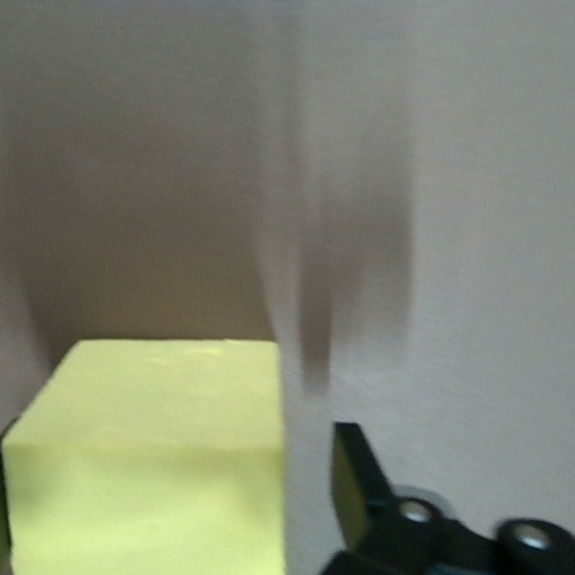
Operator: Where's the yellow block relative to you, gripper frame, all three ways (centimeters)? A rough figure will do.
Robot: left: 1, then up: 2, then back: 5
